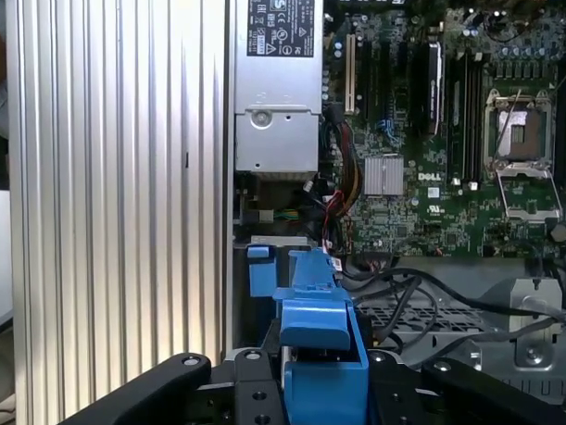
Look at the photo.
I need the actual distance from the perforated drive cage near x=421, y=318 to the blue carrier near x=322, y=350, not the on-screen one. Approximately 31.5 centimetres
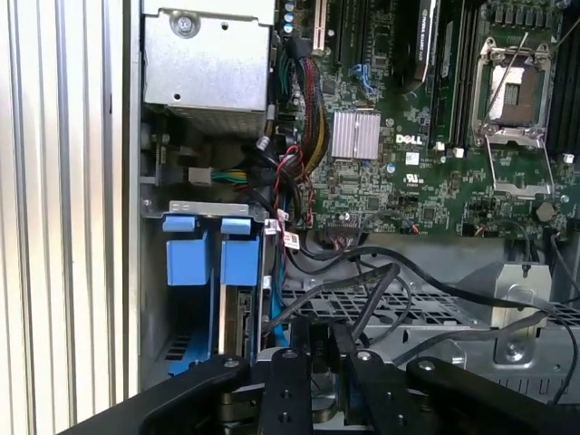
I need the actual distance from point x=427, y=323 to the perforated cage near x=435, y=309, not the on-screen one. Approximately 3.5 centimetres
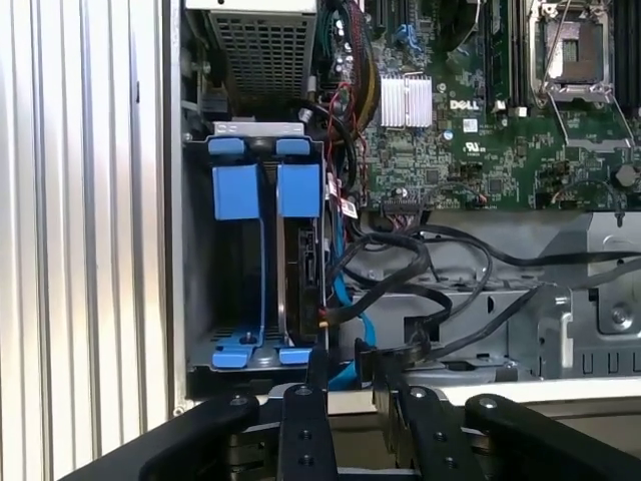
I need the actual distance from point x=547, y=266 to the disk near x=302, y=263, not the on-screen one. Approximately 21.2 centimetres
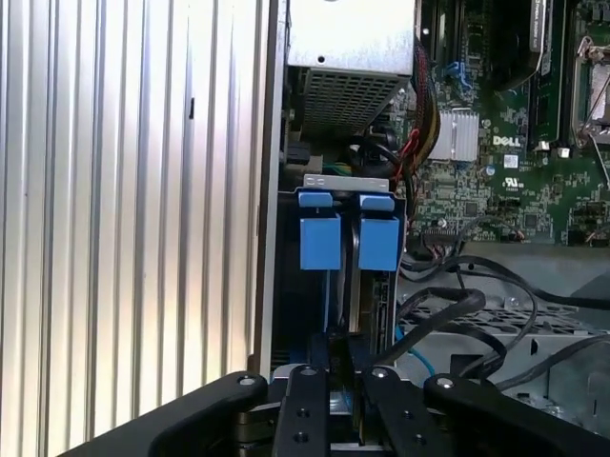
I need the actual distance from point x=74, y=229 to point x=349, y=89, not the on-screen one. Approximately 26.4 centimetres
